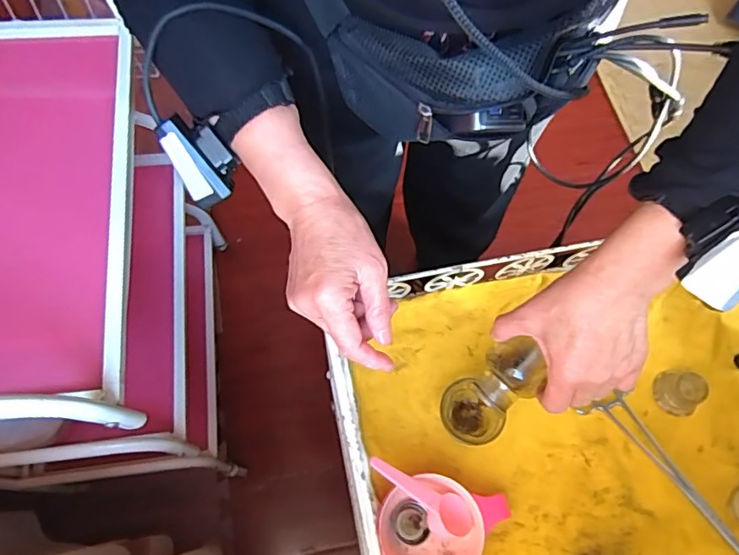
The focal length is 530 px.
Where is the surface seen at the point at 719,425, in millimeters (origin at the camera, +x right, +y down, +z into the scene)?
(337, 142, 512)

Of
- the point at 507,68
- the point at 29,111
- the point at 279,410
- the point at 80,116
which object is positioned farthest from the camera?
the point at 279,410

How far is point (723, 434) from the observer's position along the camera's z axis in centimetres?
51.0

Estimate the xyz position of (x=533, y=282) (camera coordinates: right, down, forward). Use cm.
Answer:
(17.1, 0.6, 55.3)

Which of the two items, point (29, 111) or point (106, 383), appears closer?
point (106, 383)

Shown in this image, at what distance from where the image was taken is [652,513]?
0.478 m

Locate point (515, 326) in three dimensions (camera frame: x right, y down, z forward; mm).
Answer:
(117, 40, 427)

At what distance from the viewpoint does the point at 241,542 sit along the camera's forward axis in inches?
39.49

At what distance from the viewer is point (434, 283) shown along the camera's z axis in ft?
1.706

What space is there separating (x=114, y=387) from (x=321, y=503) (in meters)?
0.681

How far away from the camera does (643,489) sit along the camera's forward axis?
48.7 centimetres

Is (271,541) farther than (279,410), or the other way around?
(279,410)

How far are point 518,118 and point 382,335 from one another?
196mm

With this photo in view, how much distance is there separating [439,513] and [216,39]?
15.72 inches

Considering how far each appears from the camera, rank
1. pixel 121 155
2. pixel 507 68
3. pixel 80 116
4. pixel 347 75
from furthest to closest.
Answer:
1. pixel 80 116
2. pixel 121 155
3. pixel 347 75
4. pixel 507 68

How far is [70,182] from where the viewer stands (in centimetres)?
101.4

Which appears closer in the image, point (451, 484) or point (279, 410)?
point (451, 484)

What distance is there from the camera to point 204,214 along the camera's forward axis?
1107 millimetres

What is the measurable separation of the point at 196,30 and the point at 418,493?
1.281ft

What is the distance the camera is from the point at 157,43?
1.195 ft

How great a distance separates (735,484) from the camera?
49.1 centimetres

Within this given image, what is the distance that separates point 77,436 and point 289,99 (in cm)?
58.3

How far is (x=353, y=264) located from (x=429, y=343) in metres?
0.188
